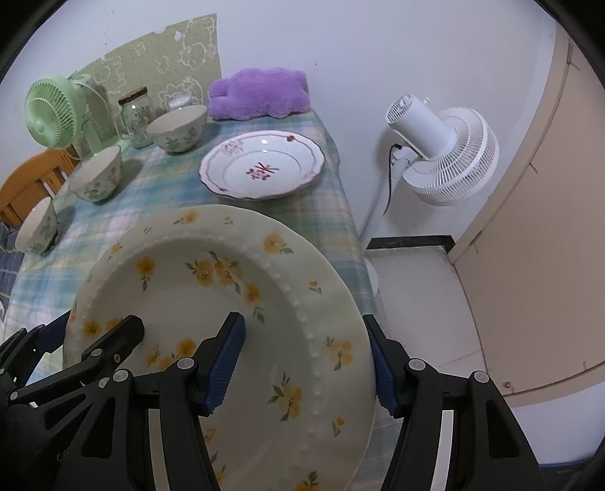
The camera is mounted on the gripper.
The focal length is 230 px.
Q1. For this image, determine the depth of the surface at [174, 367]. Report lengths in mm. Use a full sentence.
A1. The surface at [174, 367] lies at roughly 71 millimetres from the camera.

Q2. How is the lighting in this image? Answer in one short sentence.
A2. The room is evenly lit, without harsh shadows.

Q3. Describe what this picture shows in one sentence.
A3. A black gripper holds a large cream plate with yellow flowers in front of a cloth-covered table with bowls, another plate, a jar, a purple plush item and a green fan, while a white fan stands near a door.

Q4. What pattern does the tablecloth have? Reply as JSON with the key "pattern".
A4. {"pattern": "plaid"}

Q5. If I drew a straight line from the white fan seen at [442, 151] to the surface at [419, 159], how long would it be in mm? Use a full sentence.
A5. The vector from the white fan seen at [442, 151] to the surface at [419, 159] has a length of 73 millimetres.

